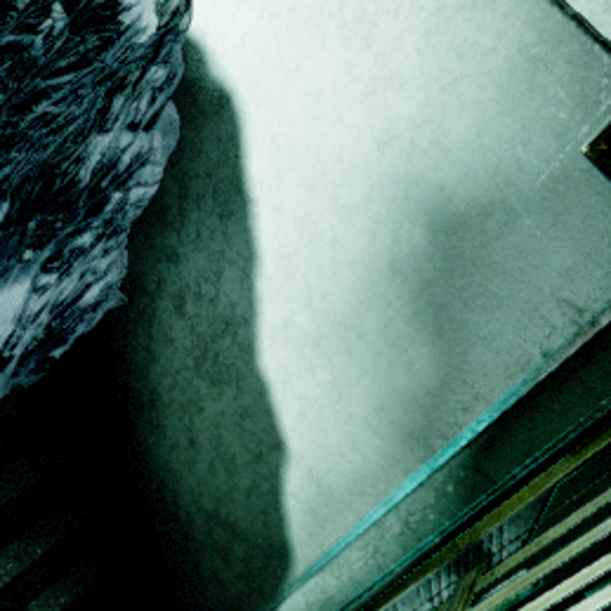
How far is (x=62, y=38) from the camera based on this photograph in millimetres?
1269

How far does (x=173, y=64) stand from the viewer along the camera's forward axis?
72.9 inches

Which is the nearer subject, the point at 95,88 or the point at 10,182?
the point at 95,88

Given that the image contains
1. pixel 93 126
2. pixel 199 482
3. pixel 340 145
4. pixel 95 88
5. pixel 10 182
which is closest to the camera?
pixel 95 88

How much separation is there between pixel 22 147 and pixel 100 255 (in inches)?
22.8

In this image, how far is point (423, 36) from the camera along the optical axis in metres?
1.76

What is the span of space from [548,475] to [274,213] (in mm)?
959

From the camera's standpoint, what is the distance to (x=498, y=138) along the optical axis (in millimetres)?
1750

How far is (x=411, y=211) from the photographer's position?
1.86 meters

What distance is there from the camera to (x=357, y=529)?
215cm

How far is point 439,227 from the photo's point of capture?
1845 millimetres

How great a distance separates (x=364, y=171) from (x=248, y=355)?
1.96 ft

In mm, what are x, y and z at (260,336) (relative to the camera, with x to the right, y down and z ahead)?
(-128, 102, 2111)

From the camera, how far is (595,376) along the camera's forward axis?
5.86ft

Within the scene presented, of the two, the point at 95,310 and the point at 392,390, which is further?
the point at 95,310

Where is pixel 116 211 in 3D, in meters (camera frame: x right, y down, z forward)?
(-0.47, -0.22, 1.93)

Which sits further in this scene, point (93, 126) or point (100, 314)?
point (100, 314)

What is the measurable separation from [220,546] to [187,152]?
4.00ft

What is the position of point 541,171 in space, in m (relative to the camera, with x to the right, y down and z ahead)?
(0.50, -0.27, 1.73)

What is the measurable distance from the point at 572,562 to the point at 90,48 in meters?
1.62

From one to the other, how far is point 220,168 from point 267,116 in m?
0.18

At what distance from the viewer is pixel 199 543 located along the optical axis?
241cm

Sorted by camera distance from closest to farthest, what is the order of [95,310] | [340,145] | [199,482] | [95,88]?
[95,88]
[340,145]
[95,310]
[199,482]
